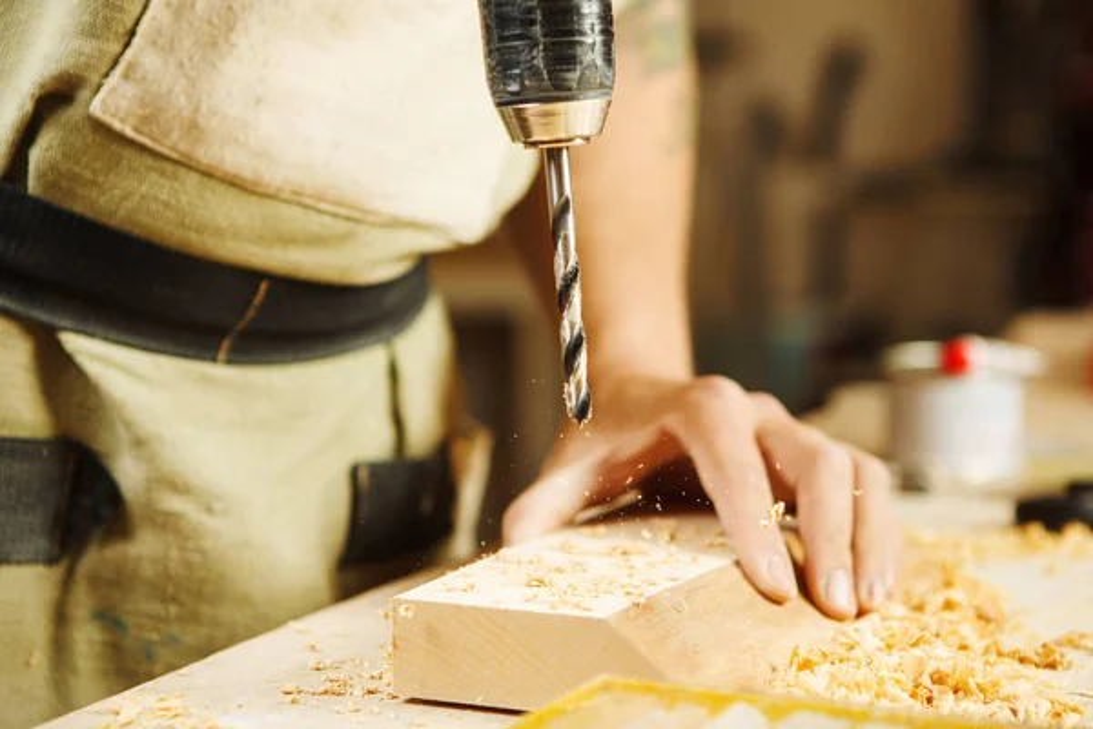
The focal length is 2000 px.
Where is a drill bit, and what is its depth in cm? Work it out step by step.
Pixel: (569, 283)
Edge pixels: (554, 148), (580, 421)
Span in pixels = √((580 − 554)² + (421 − 148)²) = 274 px
Actual span ≈ 8.9 cm
Distance from the camera = focal length × actual span ÷ span in pixels = 2000 × 8.9 ÷ 274 = 65.0 cm
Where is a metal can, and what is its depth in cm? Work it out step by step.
Pixel: (959, 412)
Edge pixels: (946, 489), (971, 338)
Span in pixels = √((971 − 946)² + (489 − 338)²) = 153 px
Actual span ≈ 9.3 cm
Distance from the camera = focal length × actual span ÷ span in pixels = 2000 × 9.3 ÷ 153 = 121.6 cm
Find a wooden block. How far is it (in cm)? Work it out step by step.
Pixel: (592, 618)
Edge pixels: (396, 636), (826, 618)
Span in pixels = √((826 − 396)² + (636 − 618)²) = 430 px
Actual span ≈ 14.9 cm
Distance from the camera = focal length × actual span ÷ span in pixels = 2000 × 14.9 ÷ 430 = 69.3 cm
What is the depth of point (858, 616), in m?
0.782
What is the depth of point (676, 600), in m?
0.703
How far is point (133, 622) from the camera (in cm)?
85.3
